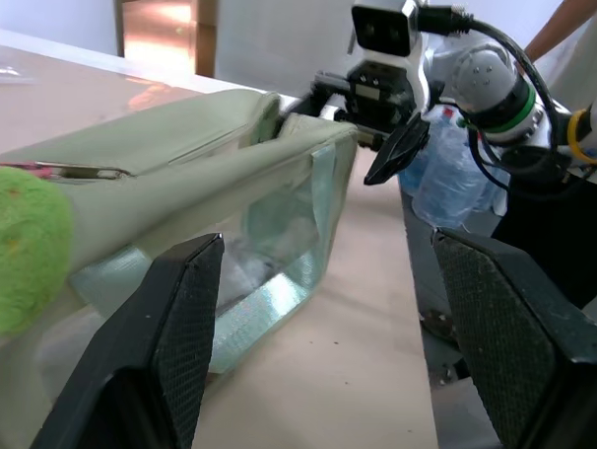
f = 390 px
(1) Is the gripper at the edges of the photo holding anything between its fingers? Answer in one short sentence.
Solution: No, its two black fingers are open with nothing gripped between them.
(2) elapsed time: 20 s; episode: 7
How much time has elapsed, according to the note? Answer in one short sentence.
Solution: The elapsed time is 20 s.
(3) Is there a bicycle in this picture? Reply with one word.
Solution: No
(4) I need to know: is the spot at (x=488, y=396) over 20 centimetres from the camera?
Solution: no
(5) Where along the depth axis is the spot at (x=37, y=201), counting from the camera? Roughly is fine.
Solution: 11 centimetres
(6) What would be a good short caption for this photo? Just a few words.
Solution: Robot arms working around a pale green bag
